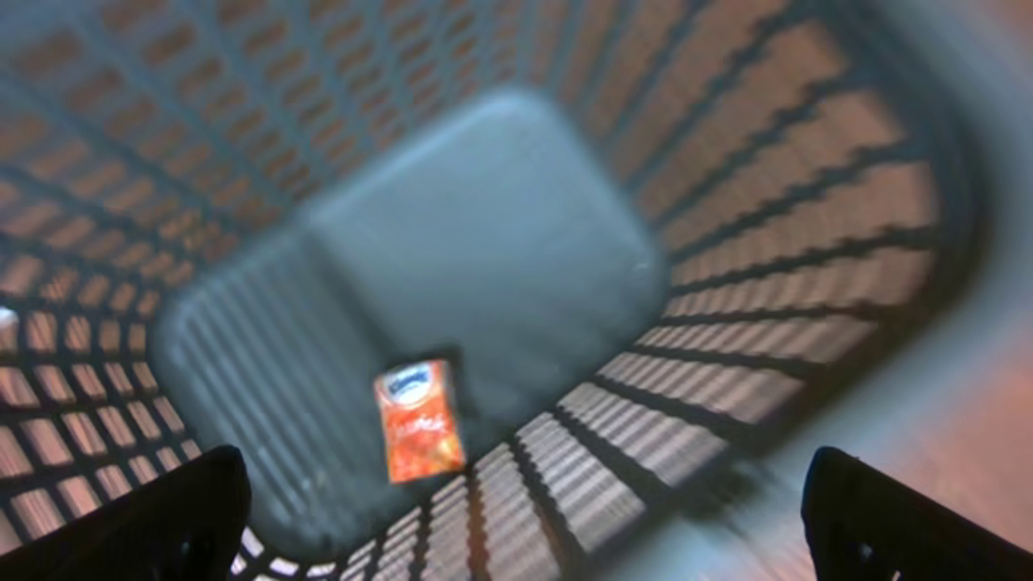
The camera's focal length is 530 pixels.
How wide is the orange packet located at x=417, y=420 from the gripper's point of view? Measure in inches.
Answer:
I'd say 1.9 inches.
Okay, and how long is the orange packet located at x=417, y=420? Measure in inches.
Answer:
3.0 inches.
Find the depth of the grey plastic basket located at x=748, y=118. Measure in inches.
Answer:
Depth: 10.5 inches.
